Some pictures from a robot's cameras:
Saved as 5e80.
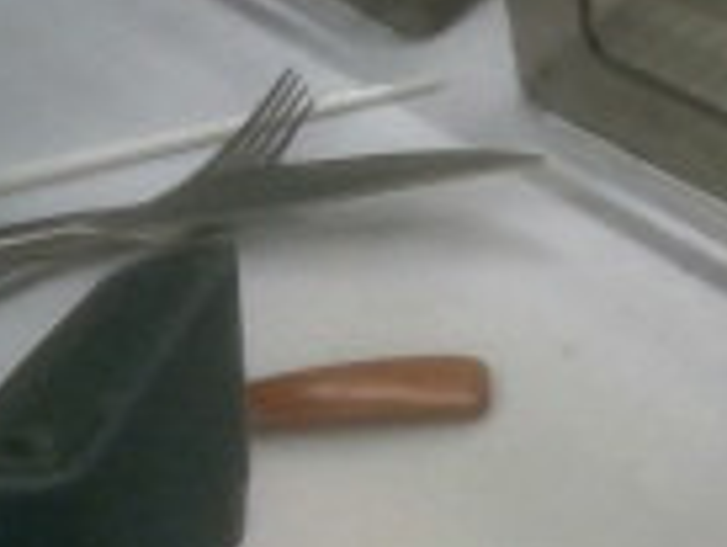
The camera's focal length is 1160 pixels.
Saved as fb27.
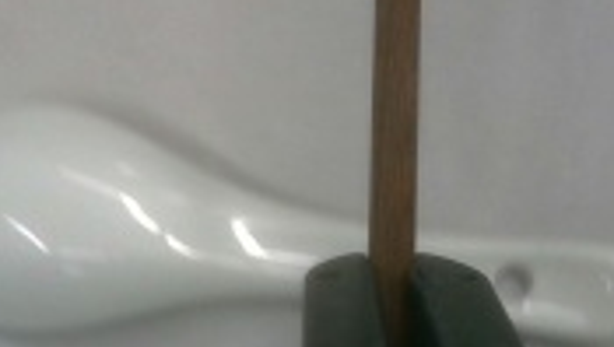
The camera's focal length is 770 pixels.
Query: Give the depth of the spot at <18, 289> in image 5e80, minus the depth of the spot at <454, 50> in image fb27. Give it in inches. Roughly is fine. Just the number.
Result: 7
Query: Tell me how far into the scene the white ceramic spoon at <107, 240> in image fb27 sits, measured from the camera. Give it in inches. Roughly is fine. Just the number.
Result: 6
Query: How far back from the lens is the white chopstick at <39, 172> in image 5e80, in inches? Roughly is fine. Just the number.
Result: 14
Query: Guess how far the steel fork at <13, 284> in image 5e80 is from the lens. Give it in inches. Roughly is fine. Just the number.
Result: 13
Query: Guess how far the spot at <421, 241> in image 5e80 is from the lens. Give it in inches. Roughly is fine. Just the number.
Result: 12
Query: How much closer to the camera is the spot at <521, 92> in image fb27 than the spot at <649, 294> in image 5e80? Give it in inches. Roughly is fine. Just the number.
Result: 5
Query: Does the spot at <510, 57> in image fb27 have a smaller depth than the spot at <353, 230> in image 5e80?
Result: Yes.
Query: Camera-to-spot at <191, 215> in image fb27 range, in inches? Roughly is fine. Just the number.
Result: 6
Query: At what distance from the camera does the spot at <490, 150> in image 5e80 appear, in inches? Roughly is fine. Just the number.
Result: 13
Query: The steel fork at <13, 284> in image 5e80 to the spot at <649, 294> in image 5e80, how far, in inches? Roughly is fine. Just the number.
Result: 7
